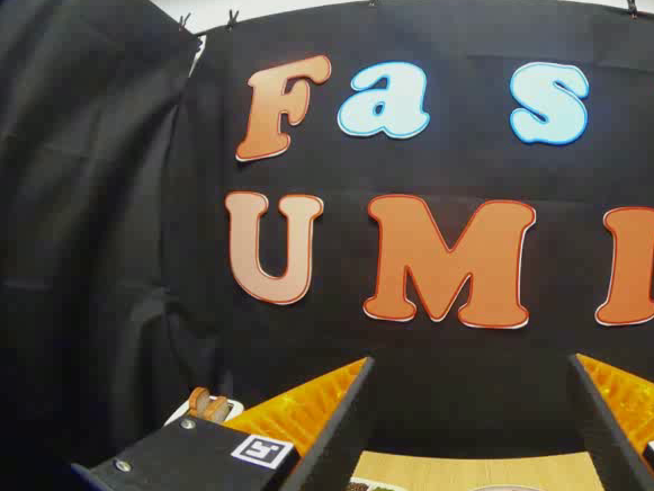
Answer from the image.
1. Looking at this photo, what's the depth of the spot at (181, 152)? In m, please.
1.031 metres
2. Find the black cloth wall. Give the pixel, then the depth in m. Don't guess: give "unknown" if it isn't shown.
(467, 330), 0.706 metres
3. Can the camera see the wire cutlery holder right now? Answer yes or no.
no
